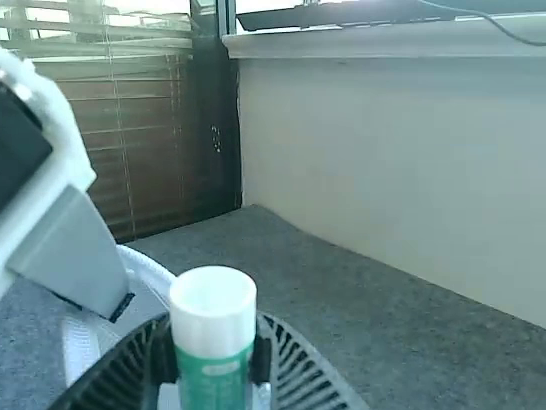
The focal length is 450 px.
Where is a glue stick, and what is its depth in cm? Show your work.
Position in the image: (211, 384)
Edge pixels: (179, 373), (249, 373)
Size in pixels = 249 - 179 = 70 px
True size: about 1.8 cm
Distance from the camera = focal length * true size / size in pixels = 450 * 1.8 / 70 = 11.6 cm
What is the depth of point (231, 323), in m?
0.107
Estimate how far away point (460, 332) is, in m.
0.524
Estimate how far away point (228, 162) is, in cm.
87.2
